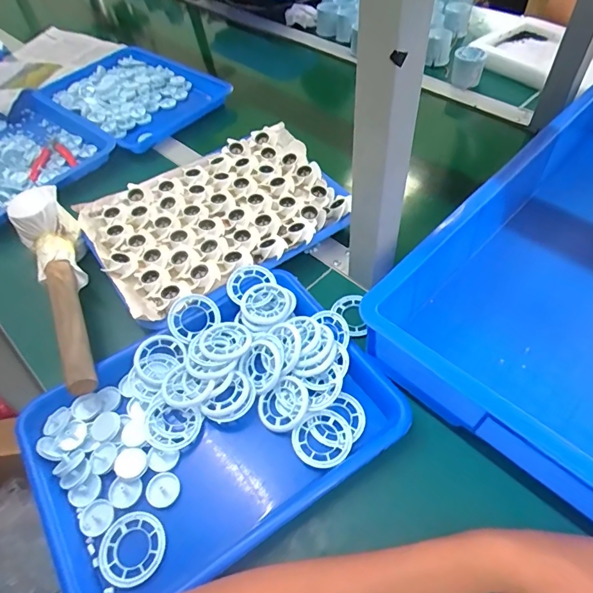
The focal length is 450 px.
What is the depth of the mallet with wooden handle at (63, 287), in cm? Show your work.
Edge pixels: (28, 189), (96, 387)
Actual size ≈ 24.3 cm
Size in the image = √((96 − 28)² + (387 − 189)²) = 209 px
Depth = focal length × actual size / size in the image = 450 × 24.3 / 209 = 52.3 cm
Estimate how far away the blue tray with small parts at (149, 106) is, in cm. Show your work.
Edge pixels: (42, 93), (232, 87)
Actual size ≈ 37.8 cm
Size in the image = √((232 − 42)² + (93 − 87)²) = 190 px
Depth = focal length × actual size / size in the image = 450 × 37.8 / 190 = 89.5 cm
